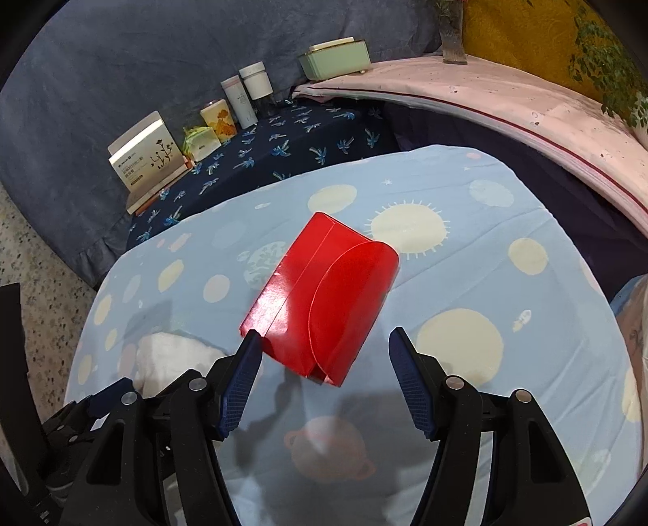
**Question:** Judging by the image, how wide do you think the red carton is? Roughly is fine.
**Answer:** 7 cm, roughly.

